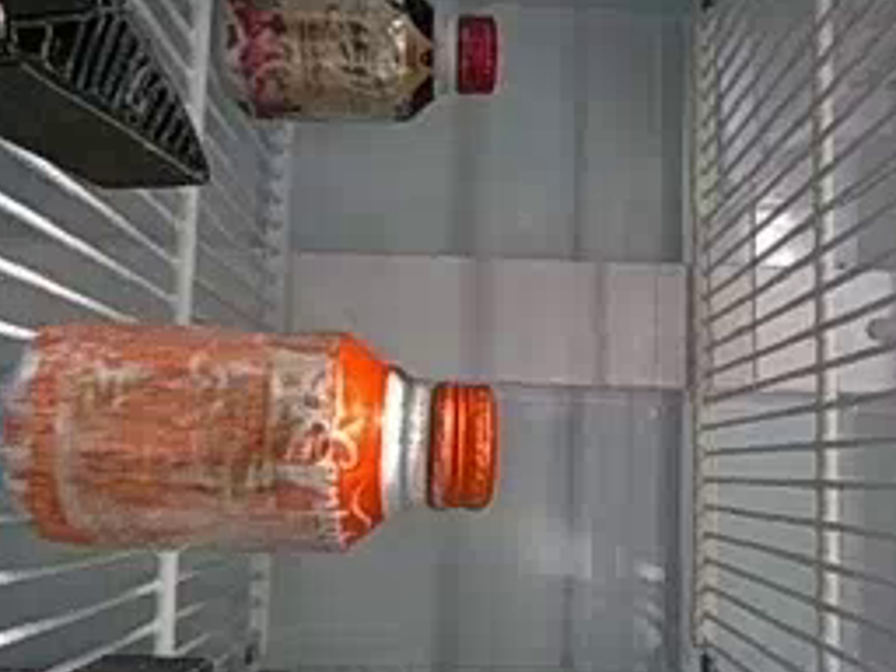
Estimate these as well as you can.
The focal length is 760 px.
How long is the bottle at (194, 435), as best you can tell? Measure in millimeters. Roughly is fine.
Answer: 128 mm
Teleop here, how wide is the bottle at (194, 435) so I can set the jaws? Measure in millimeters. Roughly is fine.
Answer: 58 mm
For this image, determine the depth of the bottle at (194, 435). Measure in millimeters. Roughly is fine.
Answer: 195 mm
